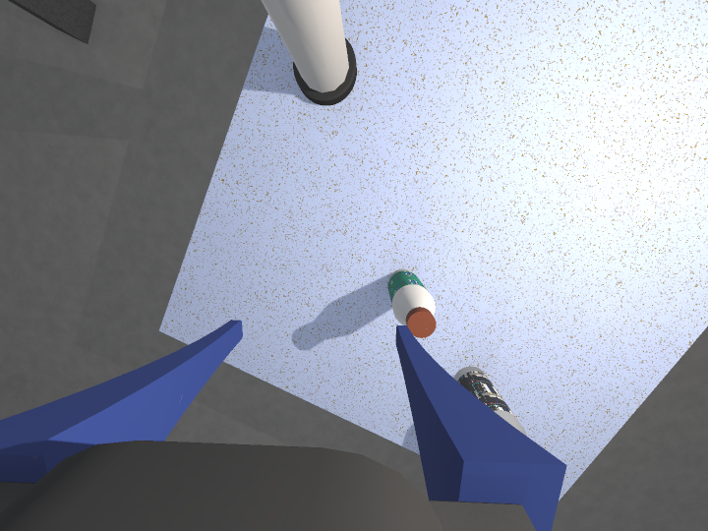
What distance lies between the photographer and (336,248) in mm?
430

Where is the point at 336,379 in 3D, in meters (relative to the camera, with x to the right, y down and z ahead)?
(-0.032, 0.209, 0.476)

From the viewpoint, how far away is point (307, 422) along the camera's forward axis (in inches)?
52.11

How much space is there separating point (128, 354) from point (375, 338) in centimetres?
150.5

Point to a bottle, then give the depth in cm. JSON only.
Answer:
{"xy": [412, 303], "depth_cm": 29.4}

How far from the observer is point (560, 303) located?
422 millimetres

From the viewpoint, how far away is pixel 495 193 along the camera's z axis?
0.397 metres

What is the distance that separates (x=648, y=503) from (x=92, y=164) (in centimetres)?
308.1

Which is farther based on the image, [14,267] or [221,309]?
[14,267]

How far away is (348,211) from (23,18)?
1742 mm

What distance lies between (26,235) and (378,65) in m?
1.820

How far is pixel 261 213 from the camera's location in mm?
428

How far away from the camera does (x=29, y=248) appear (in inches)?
49.00

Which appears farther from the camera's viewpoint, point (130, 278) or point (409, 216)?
point (130, 278)

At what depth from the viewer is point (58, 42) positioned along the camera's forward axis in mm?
1060

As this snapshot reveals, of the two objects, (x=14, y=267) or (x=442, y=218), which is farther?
(x=14, y=267)

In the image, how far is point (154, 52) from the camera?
3.421 ft

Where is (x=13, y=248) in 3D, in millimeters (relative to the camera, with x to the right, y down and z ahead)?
(-1647, -83, 1250)
